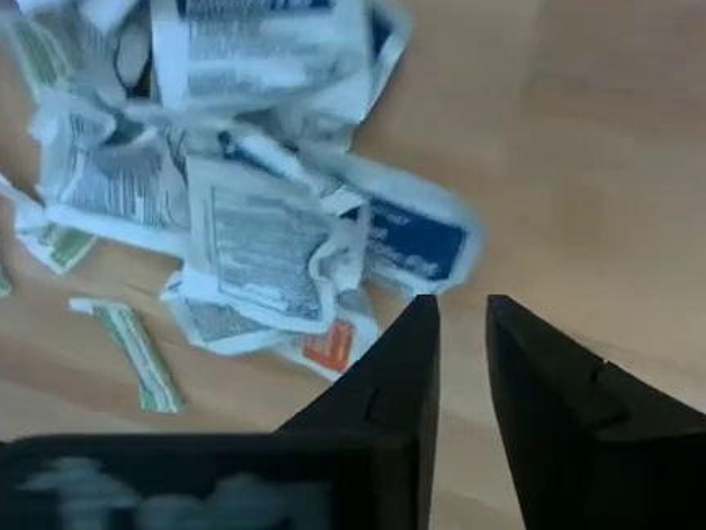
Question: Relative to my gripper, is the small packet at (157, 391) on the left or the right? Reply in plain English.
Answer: Left, that's it.

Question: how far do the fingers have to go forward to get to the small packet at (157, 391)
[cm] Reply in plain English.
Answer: 8.5 centimetres along the approach axis.

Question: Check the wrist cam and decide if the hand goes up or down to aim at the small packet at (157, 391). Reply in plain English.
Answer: Head down to aim at the small packet at (157, 391).

